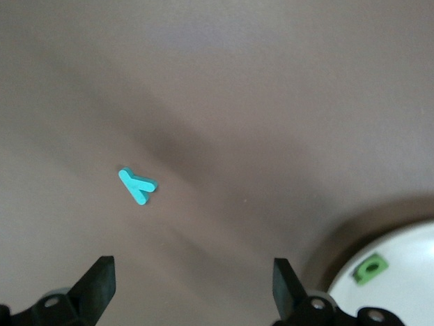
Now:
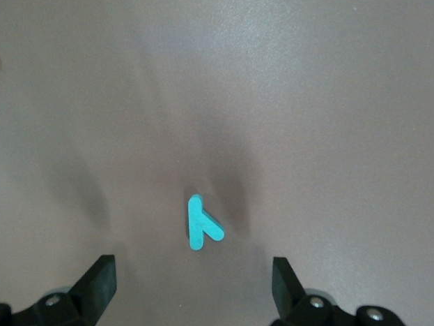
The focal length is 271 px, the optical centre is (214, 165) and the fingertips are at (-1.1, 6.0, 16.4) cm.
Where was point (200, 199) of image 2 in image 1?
[125, 171]
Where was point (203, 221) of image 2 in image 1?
[135, 183]
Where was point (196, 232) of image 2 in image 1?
[135, 192]
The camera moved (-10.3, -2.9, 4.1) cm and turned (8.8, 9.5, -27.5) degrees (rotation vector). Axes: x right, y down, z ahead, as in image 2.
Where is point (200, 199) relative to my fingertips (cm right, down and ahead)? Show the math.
In image 1: (125, 171)
Lens distortion: small
Corrected for the turn = (125, 171) rotated by (-8.8, -9.5, 27.5) degrees = (71, 157)
Disparity in x = 71 - 200 = -129 px
Pixels from centre = 71 - 214 = -143 px
Depth = (focal length * move right - pixels from centre * move ahead) / disparity = (271 * (-10.3) - (-143) * 4.1) / (-129) = (-2791.3 - (-586.3)) / (-129) = -2205 / (-129) = 17.1 cm
Right of the camera = (x - centre x) * depth / focal length = (200 - 214) * 17.1 / 271 = -0.9 cm
Down from the camera = (y - centre y) * depth / focal length = (199 - 165) * 17.1 / 271 = 2.1 cm
Offset = (right, down, depth) - fingertips = (-0.9, 2.1, 17.1) - (-1.1, 6.0, 16.4) = (0.2, -3.9, 0.7) cm
Would closing now pinch that exact spot? no
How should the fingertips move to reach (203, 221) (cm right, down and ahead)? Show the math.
In image 1: (135, 183)
Lens distortion: small
Corrected for the turn = (135, 183) rotated by (-8.8, -9.5, 27.5) degrees = (74, 173)
Disparity in x = 74 - 203 = -129 px
Pixels from centre = 74 - 214 = -140 px
Depth = (focal length * move right - pixels from centre * move ahead) / disparity = (271 * (-10.3) - (-140) * 4.1) / (-129) = (-2791.3 - (-574)) / (-129) = -2217.3 / (-129) = 17.2 cm
Right of the camera = (x - centre x) * depth / focal length = (203 - 214) * 17.2 / 271 = -0.7 cm
Down from the camera = (y - centre y) * depth / focal length = (221 - 165) * 17.2 / 271 = 3.6 cm
Offset = (right, down, depth) - fingertips = (-0.7, 3.6, 17.2) - (-1.1, 6.0, 16.4) = (0.4, -2.4, 0.8) cm
Would closing now pinch that exact spot? no
